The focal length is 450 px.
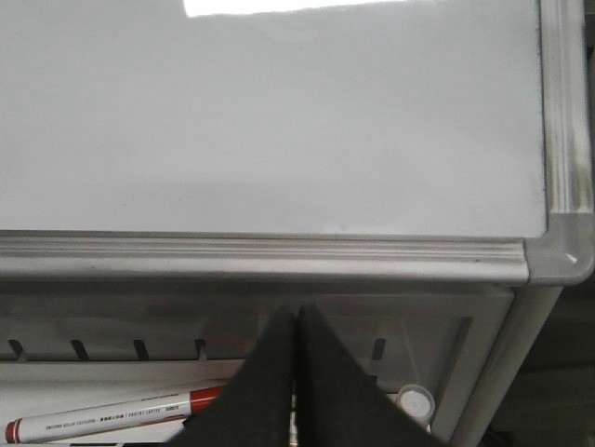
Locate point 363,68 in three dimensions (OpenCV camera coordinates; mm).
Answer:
(28, -66, 209)

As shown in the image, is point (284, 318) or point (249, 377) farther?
point (284, 318)

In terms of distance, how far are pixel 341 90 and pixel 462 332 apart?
0.552 feet

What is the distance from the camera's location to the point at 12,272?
0.642ft

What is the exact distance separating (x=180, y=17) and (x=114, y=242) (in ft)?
0.346

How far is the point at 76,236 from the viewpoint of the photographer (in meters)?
0.198

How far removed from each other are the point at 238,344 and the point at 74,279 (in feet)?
0.453

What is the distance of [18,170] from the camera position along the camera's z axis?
0.199m

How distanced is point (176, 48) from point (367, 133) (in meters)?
0.095

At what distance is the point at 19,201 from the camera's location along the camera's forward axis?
0.198 metres

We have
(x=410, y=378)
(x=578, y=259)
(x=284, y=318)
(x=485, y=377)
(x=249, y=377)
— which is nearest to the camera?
(x=249, y=377)

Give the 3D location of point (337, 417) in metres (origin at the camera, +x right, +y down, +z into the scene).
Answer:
(0.005, 0.030, 0.068)

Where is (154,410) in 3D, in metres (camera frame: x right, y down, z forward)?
(-0.093, 0.125, 0.292)

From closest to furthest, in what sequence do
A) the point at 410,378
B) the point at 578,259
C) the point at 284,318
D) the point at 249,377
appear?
the point at 249,377
the point at 284,318
the point at 578,259
the point at 410,378

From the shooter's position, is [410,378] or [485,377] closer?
[485,377]

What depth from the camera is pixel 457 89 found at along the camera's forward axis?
0.209 m

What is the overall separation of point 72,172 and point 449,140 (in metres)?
0.167

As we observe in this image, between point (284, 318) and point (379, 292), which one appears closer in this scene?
point (284, 318)

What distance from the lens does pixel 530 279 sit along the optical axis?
0.196 meters

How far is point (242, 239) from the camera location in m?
0.200

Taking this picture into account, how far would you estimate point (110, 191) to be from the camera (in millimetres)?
201

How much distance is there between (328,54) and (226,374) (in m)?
0.216

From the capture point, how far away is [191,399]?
29.6 centimetres
